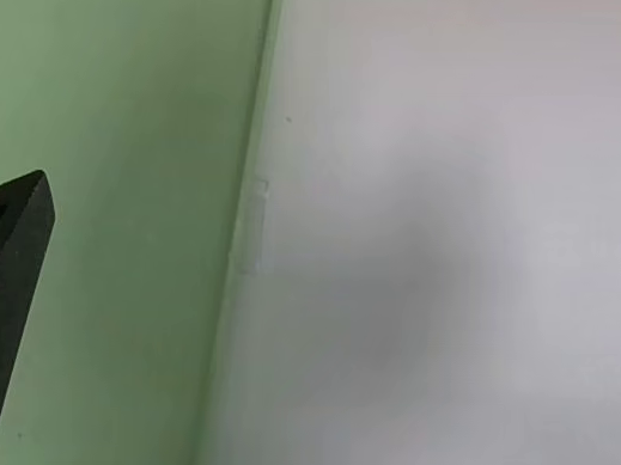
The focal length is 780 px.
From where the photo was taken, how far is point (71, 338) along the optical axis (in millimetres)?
240

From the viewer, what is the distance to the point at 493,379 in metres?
0.233

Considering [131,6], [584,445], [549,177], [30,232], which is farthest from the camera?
[131,6]

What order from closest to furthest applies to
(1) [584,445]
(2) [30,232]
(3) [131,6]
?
(2) [30,232]
(1) [584,445]
(3) [131,6]

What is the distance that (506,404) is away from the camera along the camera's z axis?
23.1cm

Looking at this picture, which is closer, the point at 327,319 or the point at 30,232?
the point at 30,232

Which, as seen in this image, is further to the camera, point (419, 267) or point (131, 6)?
point (131, 6)

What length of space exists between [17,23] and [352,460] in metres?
0.186

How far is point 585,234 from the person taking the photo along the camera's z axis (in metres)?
0.244

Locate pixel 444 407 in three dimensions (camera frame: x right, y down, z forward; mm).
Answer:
(39, 52, 231)

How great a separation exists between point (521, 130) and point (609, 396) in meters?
0.086

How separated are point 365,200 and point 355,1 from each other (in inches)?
2.84

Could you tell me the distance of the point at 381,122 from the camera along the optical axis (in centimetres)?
25.7

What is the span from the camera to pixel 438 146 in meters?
0.254

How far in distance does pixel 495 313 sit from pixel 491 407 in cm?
2.8

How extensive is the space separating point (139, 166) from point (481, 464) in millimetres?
141

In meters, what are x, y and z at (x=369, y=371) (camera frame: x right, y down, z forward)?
(0.017, 0.042, 0.235)

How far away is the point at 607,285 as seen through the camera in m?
0.239

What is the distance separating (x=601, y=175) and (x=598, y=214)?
0.013 metres

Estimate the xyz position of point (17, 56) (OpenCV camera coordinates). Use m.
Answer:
(-0.102, -0.061, 0.267)

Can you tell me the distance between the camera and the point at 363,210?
249mm

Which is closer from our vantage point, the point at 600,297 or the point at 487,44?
the point at 600,297

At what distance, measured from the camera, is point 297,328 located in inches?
9.43
